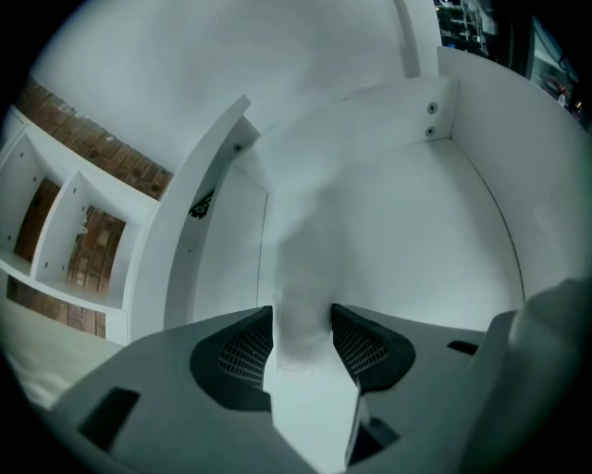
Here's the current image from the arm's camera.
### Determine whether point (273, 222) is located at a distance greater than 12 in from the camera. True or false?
False.

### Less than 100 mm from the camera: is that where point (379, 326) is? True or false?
True.

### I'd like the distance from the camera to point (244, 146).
It's about 15.7 cm away.

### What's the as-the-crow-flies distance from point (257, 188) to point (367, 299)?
Straight line: 18.8 cm.

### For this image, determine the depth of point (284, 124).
That's 13.0 cm.

